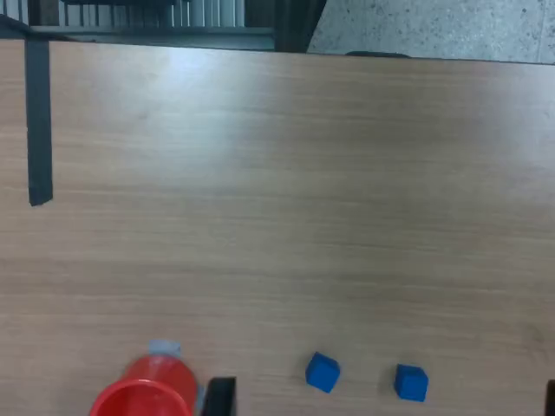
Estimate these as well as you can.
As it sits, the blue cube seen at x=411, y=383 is 26 millimetres tall.
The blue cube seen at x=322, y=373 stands 27 millimetres high.
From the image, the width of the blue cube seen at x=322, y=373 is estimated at 32 millimetres.
